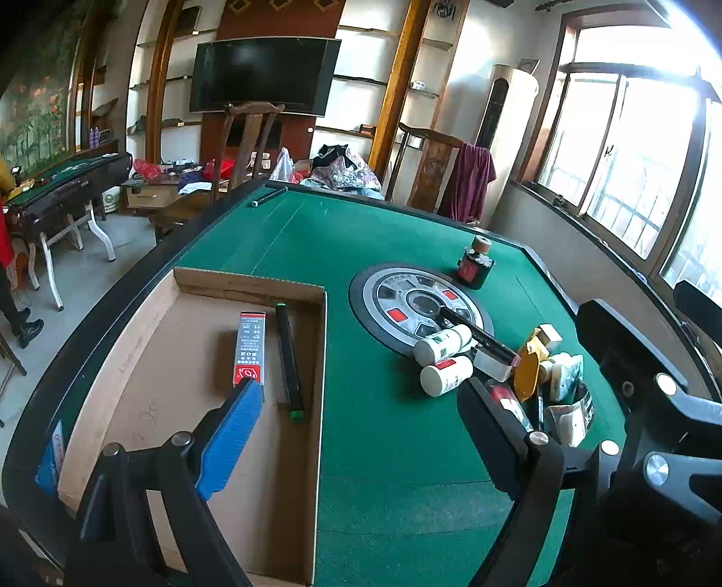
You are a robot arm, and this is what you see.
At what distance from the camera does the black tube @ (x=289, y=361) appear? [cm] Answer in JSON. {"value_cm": 26.1}
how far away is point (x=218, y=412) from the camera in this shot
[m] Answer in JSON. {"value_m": 0.081}
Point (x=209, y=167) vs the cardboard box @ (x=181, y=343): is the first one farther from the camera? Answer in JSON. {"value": true}
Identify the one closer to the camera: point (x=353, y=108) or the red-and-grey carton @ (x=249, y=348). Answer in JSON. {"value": "red-and-grey carton @ (x=249, y=348)"}
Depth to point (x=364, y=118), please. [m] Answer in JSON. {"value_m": 1.877}
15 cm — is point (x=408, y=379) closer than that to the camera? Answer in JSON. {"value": false}
